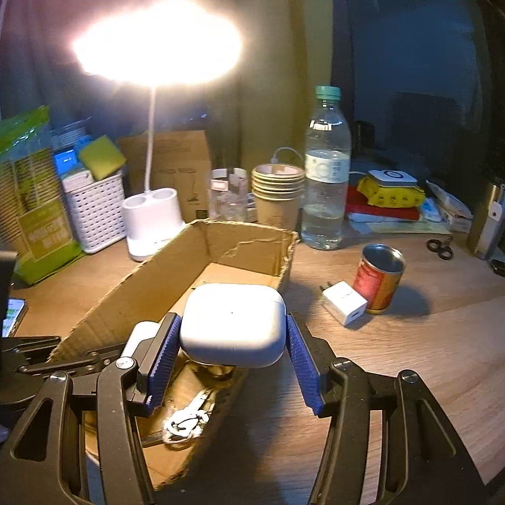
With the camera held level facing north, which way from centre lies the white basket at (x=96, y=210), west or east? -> west
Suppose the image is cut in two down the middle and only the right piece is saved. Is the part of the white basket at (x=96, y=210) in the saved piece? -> no
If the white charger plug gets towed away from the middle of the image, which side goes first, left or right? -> right
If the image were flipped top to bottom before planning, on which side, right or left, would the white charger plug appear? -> right
